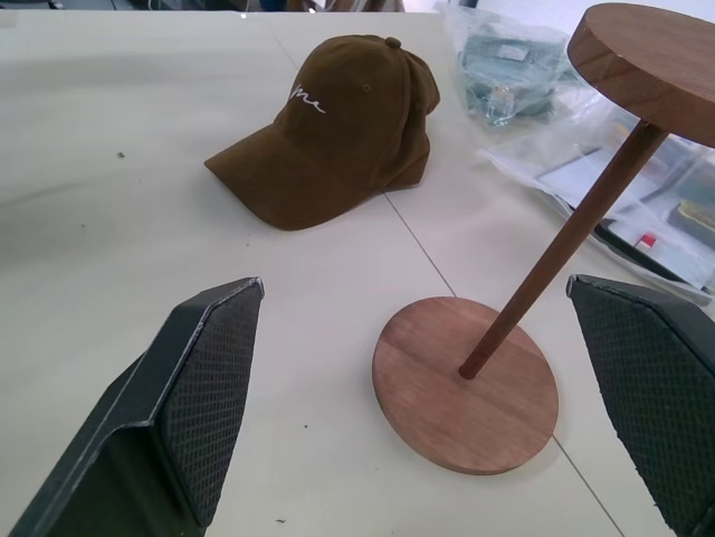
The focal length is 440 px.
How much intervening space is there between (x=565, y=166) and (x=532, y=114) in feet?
0.325

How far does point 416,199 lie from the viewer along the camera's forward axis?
49.5cm

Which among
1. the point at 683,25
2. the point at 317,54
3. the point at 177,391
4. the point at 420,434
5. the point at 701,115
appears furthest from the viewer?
the point at 317,54

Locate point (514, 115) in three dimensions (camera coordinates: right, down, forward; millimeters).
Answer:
(212, -197, 566)

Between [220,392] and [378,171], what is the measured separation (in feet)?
1.321

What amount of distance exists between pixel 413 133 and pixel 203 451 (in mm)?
433

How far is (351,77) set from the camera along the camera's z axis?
1.329ft

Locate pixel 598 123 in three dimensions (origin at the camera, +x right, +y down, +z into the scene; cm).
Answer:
(32.1, -18.8, 56.5)

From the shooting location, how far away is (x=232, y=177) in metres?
0.414

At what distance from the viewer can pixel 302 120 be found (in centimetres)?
41.3

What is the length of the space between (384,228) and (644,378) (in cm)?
38.1

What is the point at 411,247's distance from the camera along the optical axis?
1.445ft

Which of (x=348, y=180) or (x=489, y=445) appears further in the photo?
(x=348, y=180)

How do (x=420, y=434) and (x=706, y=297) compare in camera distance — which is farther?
(x=706, y=297)

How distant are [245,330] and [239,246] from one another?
0.321m

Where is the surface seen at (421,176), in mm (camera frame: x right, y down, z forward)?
(79, -103, 493)

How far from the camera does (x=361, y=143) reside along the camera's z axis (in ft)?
1.408

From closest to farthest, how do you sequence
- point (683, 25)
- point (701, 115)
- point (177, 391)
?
point (177, 391) < point (701, 115) < point (683, 25)

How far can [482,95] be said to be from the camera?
571 mm

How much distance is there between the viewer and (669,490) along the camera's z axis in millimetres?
69

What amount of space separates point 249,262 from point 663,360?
34.9cm

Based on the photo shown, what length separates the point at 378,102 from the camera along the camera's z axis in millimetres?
413

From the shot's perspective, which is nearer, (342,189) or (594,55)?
(594,55)
